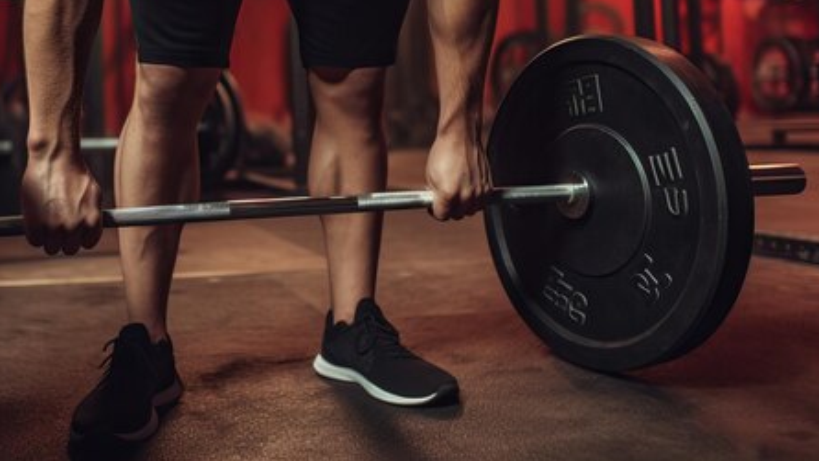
In this photo, does the black sneaker located at (381, 360) lie less than 80 cm from the point the shot was taken from? True or false?
=> False.
Looking at this photo, what's the depth of the point at (474, 2), in centimeters?
=> 178 cm.
Checking: how far is the point at (564, 265) from my camera right now, in centimeters?
=> 185 cm.
